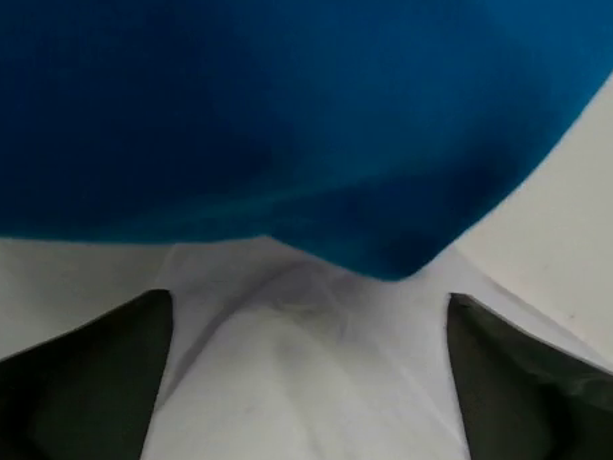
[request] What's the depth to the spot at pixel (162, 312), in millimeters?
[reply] The depth is 135 millimeters.
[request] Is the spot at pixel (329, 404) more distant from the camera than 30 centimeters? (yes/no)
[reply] no
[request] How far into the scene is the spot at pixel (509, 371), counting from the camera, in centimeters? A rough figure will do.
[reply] Approximately 9 centimeters.
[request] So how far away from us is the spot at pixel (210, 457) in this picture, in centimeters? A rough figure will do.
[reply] Looks like 23 centimeters.
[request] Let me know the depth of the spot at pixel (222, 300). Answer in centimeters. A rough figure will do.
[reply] About 19 centimeters from the camera.
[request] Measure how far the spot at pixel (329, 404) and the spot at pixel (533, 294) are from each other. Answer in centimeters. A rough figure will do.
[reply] The distance is about 10 centimeters.
